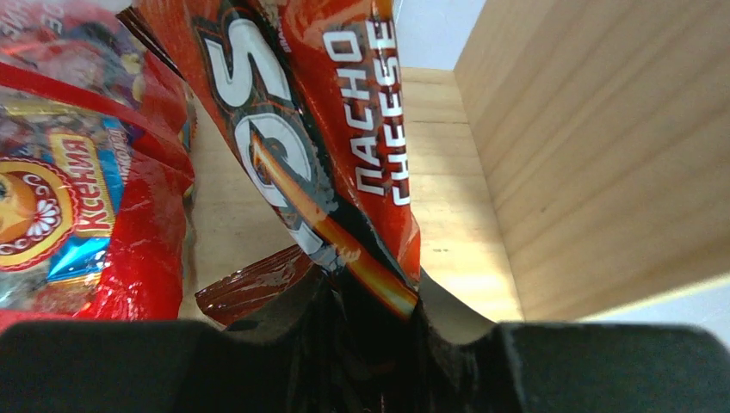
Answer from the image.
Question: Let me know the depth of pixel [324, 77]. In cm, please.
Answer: roughly 7.2 cm

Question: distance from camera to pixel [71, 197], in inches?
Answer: roughly 5.1 in

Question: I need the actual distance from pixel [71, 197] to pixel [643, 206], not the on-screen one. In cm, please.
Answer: roughly 21.4 cm

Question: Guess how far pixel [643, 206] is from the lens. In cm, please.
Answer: roughly 14.6 cm

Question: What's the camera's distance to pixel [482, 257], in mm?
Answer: roughly 215 mm

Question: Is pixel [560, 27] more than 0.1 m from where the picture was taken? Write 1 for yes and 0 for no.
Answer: 1

